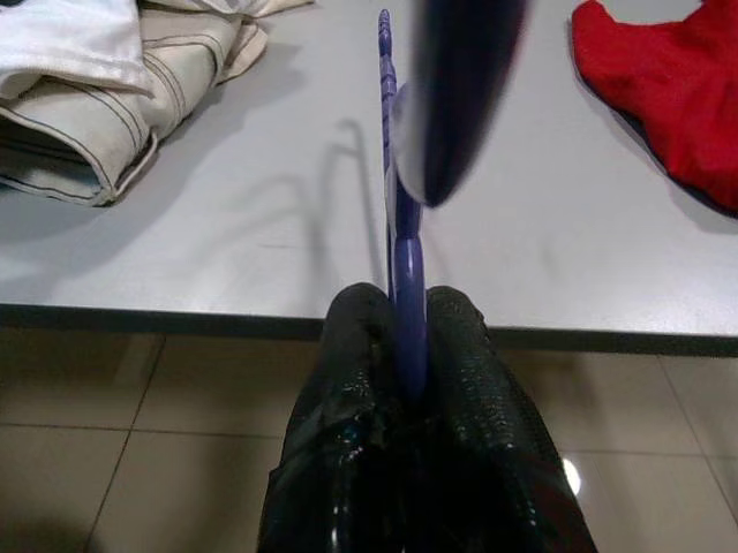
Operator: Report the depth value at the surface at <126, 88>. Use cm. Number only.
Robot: 22.0
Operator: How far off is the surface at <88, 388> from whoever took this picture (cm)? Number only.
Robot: 87.5
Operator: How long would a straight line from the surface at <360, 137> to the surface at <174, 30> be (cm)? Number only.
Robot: 12.1
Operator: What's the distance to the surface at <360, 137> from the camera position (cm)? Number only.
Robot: 25.2
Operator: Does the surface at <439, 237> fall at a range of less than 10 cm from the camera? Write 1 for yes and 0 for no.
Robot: 0
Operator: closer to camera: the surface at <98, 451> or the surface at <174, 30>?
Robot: surface at <174, 30>
